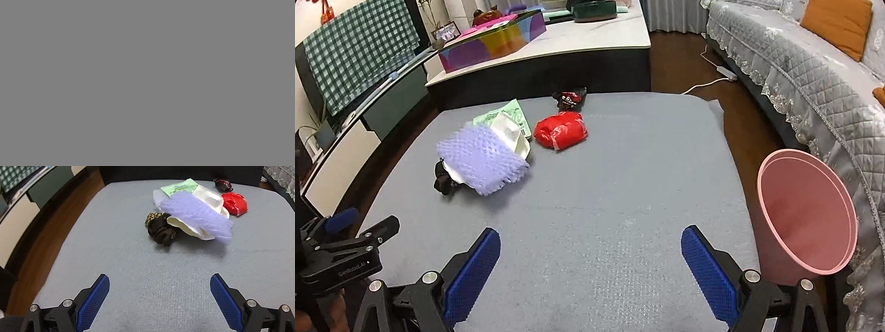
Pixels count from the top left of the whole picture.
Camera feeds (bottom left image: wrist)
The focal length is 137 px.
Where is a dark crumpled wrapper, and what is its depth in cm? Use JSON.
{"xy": [160, 228], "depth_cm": 24.4}
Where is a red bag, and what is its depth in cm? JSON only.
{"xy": [235, 203], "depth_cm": 28.5}
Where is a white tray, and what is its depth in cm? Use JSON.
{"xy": [211, 199], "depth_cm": 27.5}
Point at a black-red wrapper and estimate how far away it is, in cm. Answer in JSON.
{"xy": [222, 184], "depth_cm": 34.8}
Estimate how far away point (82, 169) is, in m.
1.259
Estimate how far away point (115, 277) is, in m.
0.229
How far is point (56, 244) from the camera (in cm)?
77.4
